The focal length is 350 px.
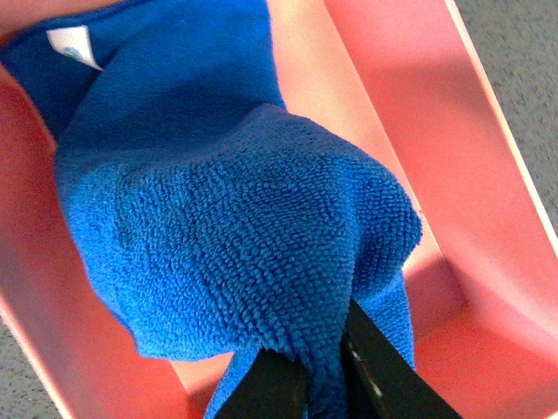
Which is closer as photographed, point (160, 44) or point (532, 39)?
point (160, 44)

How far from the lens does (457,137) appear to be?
0.181 m

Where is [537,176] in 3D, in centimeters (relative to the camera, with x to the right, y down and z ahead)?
(20.2, -2.9, 26.9)

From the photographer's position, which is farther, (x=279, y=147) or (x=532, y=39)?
(x=532, y=39)

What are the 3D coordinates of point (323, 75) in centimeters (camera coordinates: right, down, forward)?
(3.0, -9.4, 23.6)

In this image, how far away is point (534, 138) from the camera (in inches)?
10.58

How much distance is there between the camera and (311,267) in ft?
0.247

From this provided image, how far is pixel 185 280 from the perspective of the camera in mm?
82

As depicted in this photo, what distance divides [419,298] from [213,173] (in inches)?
8.40

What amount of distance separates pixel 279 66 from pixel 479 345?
23.1cm

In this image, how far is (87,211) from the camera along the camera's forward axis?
0.123 metres

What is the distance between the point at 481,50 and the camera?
26.0 cm

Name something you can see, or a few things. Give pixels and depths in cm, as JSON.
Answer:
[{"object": "blue microfibre towel", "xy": [235, 227], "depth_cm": 8.6}, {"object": "salmon-pink bin", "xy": [488, 218], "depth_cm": 19.2}]

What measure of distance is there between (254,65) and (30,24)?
0.399 feet

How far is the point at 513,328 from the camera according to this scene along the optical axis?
0.223 meters

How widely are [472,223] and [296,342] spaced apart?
18.1 centimetres

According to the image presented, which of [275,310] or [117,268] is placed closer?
[275,310]

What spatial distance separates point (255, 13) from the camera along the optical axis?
219mm
